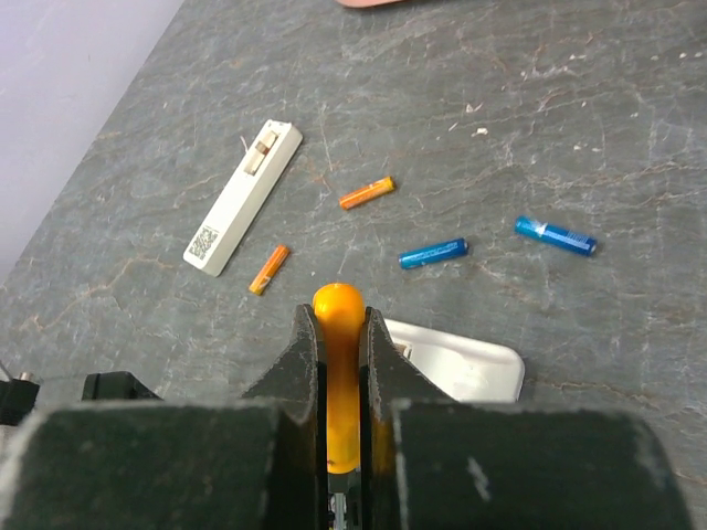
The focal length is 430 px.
What depth would a depth sensor at the camera report for pixel column 656, row 113 (cm)? about 24.2cm
How much greater is the camera distance to pixel column 35, row 371 than to pixel column 160, row 339 (cm)? about 8.1cm
Which is farther out, pixel column 244, row 161 or pixel column 422, row 173? pixel column 244, row 161
What's the depth to pixel column 465, row 244 (cm)? about 25.9cm
Depth of pixel column 424, row 203 from the viewer (cm)? about 29.5cm
Find the real distance, not the image one, between pixel column 424, row 203 and pixel column 422, row 173. [cm] about 2.6cm
